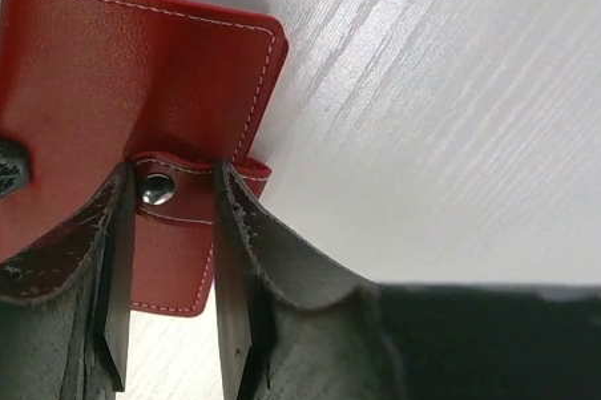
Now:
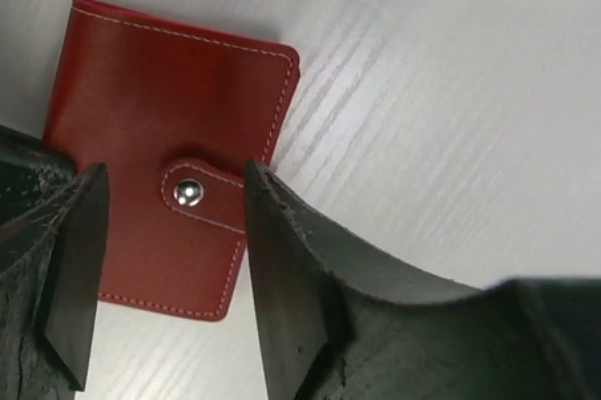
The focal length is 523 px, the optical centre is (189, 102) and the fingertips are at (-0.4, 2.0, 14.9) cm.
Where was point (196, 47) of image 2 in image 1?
[157, 20]
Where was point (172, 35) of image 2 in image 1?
[127, 6]
